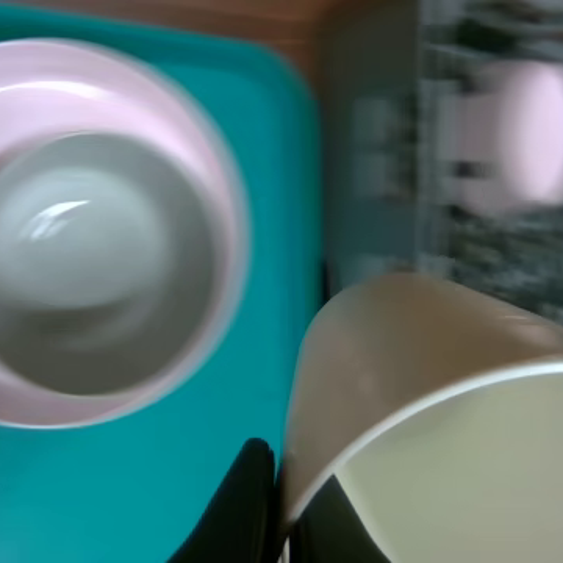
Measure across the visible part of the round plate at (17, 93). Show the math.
Actual span ≈ 17.9 cm
Edge pixels: (37, 41), (37, 426)
Span in pixels = 426 − 41 = 385 px
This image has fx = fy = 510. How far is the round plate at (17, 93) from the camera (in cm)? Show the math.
Depth = focal length × actual span ÷ span in pixels = 510 × 17.9 ÷ 385 = 23.7 cm
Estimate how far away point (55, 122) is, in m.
0.247
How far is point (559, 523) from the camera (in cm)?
10.9
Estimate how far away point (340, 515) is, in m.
0.065
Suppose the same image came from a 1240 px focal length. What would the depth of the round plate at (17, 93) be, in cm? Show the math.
Depth = focal length × actual span ÷ span in pixels = 1240 × 17.9 ÷ 385 = 57.7 cm
